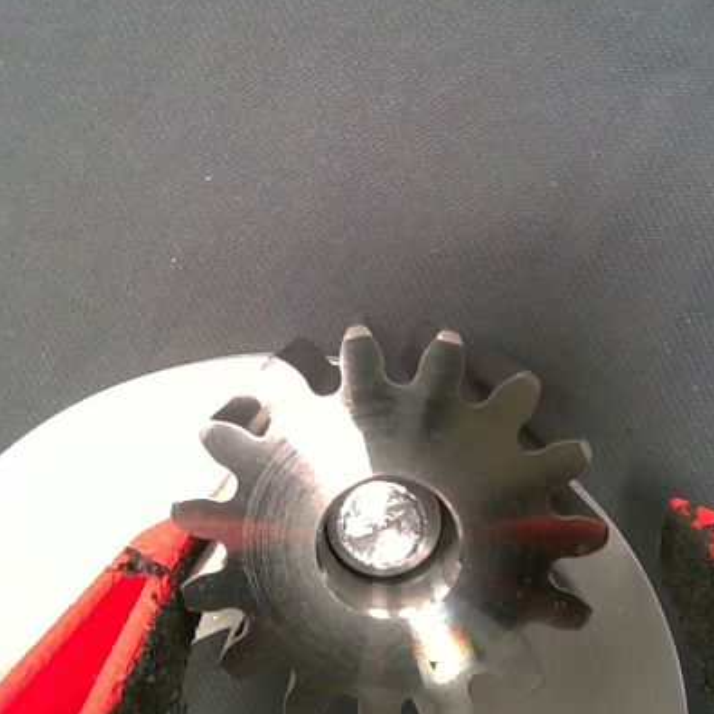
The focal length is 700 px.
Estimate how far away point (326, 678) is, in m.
0.078
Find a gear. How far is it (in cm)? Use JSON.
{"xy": [391, 528], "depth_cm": 8.0}
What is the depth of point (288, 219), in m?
0.111
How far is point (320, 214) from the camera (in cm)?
11.1
